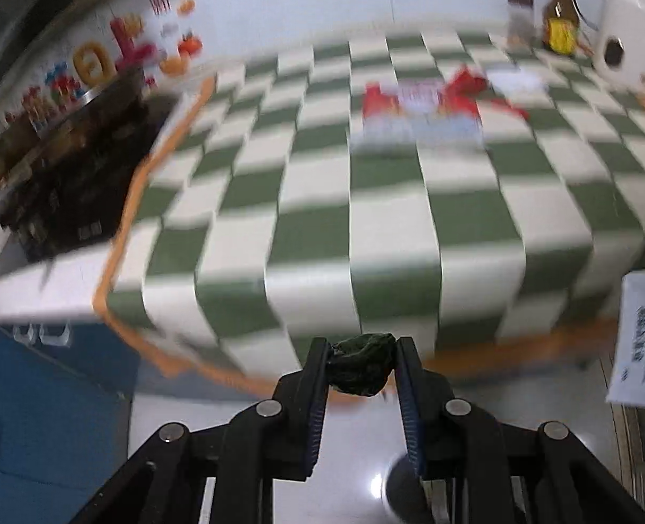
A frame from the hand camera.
<question>Distance between the small dark green crumpled wad at pixel column 359, row 370 and the round bin at pixel column 408, row 495 please
Roughly is fine. Answer in a sentence.</question>
<answer>The distance separating the small dark green crumpled wad at pixel column 359, row 370 and the round bin at pixel column 408, row 495 is roughly 29 in.</answer>
<question>Distance between the folded white cloth at pixel column 514, row 79 and the small jar at pixel column 517, row 16 please
Roughly is fine. Answer in a sentence.</question>
<answer>The distance separating the folded white cloth at pixel column 514, row 79 and the small jar at pixel column 517, row 16 is roughly 8 in.</answer>
<question>Distance between the brown sauce bottle at pixel column 560, row 16 and the spot at pixel column 378, row 56 please
Roughly is fine. Answer in a sentence.</question>
<answer>The distance separating the brown sauce bottle at pixel column 560, row 16 and the spot at pixel column 378, row 56 is roughly 15 in.</answer>
<question>Distance between the spot at pixel column 112, row 178 and the spot at pixel column 423, row 320 please
Roughly is fine. Answer in a sentence.</question>
<answer>The distance separating the spot at pixel column 112, row 178 and the spot at pixel column 423, row 320 is roughly 21 in.</answer>
<question>Distance between the spot at pixel column 356, row 196 and the spot at pixel column 157, row 28 please
Roughly is fine. Answer in a sentence.</question>
<answer>The distance separating the spot at pixel column 356, row 196 and the spot at pixel column 157, row 28 is roughly 25 in.</answer>
<question>Distance between the spot at pixel column 470, row 36 and the spot at pixel column 582, row 198 please
Roughly is fine. Answer in a sentence.</question>
<answer>The distance separating the spot at pixel column 470, row 36 and the spot at pixel column 582, row 198 is roughly 19 in.</answer>
<question>Given 20 in, is the round bin at pixel column 408, row 495 nearer the camera than that? (yes/no)</question>
<answer>no</answer>
